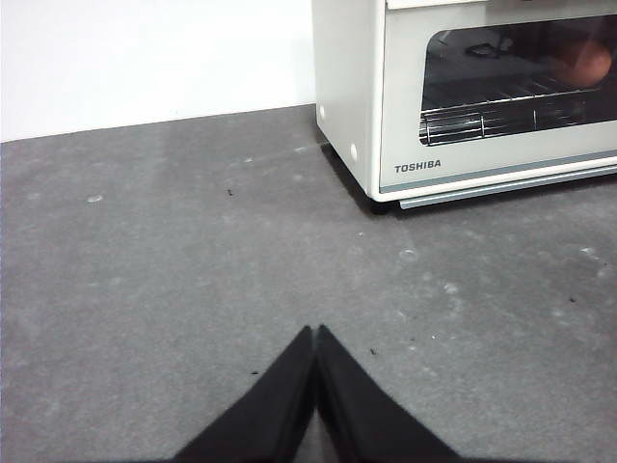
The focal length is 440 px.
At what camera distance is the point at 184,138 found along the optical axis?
2.002 feet

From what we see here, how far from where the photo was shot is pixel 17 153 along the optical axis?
0.591 meters

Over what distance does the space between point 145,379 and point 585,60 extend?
40.6cm

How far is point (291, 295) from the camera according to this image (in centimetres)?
32.2

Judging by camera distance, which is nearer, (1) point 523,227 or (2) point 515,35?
(2) point 515,35

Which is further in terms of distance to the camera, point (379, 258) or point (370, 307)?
point (379, 258)

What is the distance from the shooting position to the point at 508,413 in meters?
0.234

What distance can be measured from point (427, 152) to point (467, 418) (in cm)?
21.3

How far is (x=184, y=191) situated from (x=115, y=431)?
0.284m

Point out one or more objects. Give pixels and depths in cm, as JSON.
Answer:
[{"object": "oven", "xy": [352, 96], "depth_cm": 37.8}, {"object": "egg", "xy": [585, 65], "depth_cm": 35.9}]

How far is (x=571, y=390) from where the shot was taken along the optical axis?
0.801ft

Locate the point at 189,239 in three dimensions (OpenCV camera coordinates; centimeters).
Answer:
(-11.3, 0.7, 39.3)

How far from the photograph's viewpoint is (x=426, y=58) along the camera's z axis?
323mm

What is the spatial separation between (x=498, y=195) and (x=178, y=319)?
1.042ft

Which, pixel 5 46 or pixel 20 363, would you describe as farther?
pixel 5 46

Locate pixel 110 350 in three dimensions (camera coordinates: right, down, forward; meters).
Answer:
(-0.133, 0.077, 0.286)

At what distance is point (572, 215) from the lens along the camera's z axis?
395 mm

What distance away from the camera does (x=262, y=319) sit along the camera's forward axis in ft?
0.992
